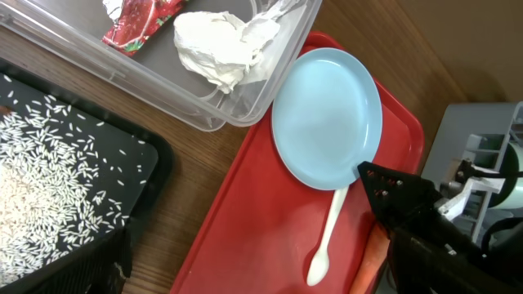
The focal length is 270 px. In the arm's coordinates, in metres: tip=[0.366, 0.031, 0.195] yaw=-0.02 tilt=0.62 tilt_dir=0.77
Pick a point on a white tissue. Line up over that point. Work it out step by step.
White tissue: at (221, 43)
Where the gripper would land: (173, 173)
Offset right in the picture ≈ 0.034 m
Offset up in the picture ≈ 0.126 m
Picture right, in the arm's axes = (cos(yaw), sin(yaw)) = (cos(-0.02), sin(-0.02)) = (1.000, -0.020)
Picture up, in the arm's axes = (-sin(yaw), cos(yaw)) = (0.020, 1.000)
Move = offset right × picture right + offset up × picture up = 0.034 × (1.000, -0.020) + 0.126 × (0.020, 1.000) = (0.037, 0.125) m
New position = tip + move = (0.366, 0.031) + (0.037, 0.125) = (0.403, 0.156) m
Length of the move = √(0.037² + 0.125²) = 0.130 m
Lined up before moving (within 0.02 m)? 0.130 ≥ 0.02, so no
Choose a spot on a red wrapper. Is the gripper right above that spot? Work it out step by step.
Red wrapper: at (145, 13)
Where the gripper would land: (173, 173)
Offset right in the picture ≈ -0.028 m
Offset up in the picture ≈ 0.153 m
Picture right, in the arm's axes = (cos(yaw), sin(yaw)) = (cos(-0.02), sin(-0.02)) = (1.000, -0.020)
Picture up, in the arm's axes = (-sin(yaw), cos(yaw)) = (0.020, 1.000)
Move = offset right × picture right + offset up × picture up = -0.028 × (1.000, -0.020) + 0.153 × (0.020, 1.000) = (-0.025, 0.154) m
New position = tip + move = (0.366, 0.031) + (-0.025, 0.154) = (0.341, 0.185) m
Length of the move = √((-0.025)² + 0.154²) = 0.156 m
Lined up (within 0.02 m)? 0.156 ≥ 0.02, so no
